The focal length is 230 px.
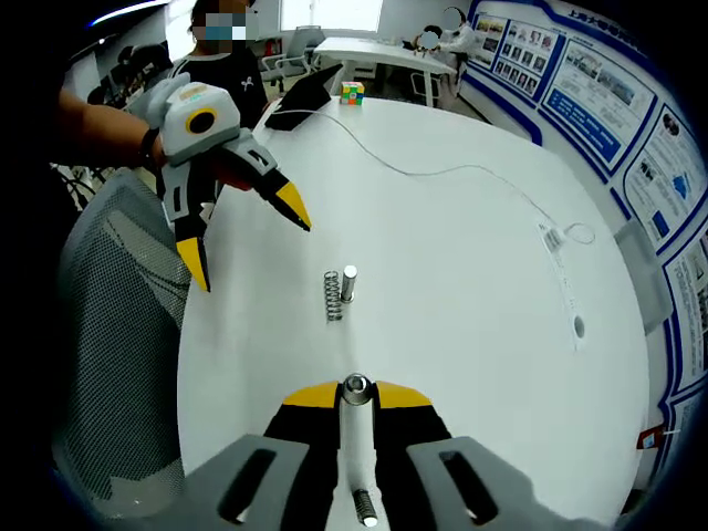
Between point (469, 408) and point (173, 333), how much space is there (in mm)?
363

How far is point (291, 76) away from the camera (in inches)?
66.64

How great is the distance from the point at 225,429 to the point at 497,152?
76.0 centimetres

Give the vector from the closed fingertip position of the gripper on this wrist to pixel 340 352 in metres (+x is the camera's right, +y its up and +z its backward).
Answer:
(-0.022, -0.016, -0.095)

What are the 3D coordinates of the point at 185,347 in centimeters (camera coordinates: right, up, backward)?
(-19.2, -8.3, -19.7)

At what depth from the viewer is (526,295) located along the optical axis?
276mm

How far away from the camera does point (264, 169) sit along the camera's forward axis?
188 mm

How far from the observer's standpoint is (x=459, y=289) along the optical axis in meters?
0.268

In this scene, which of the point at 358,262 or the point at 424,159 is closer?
the point at 358,262

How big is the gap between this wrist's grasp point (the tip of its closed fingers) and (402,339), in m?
0.115

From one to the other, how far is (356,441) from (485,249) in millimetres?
297

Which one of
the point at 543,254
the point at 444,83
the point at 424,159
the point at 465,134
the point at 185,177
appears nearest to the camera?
the point at 185,177

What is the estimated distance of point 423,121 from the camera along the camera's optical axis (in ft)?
1.619

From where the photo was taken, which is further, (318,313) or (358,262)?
(358,262)

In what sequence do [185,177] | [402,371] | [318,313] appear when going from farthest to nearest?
[318,313], [402,371], [185,177]

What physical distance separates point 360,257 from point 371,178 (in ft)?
0.490

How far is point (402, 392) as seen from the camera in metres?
0.090

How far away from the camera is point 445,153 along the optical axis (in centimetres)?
42.0

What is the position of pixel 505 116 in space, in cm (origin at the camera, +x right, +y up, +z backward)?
(186.2, 198.8, -202.8)

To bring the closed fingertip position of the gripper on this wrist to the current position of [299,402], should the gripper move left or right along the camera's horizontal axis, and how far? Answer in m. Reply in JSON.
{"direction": "left", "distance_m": 0.027}

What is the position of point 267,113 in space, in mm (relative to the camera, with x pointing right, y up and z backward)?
(-228, 399, -451)

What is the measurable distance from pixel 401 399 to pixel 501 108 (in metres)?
3.459

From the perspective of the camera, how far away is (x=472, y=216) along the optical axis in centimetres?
33.4

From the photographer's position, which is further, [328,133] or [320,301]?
[328,133]

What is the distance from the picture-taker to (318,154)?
367mm

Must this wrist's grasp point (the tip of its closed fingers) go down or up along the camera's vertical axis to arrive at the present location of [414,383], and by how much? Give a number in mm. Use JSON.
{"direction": "down", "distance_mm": 49}

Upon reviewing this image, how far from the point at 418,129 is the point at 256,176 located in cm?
43.5
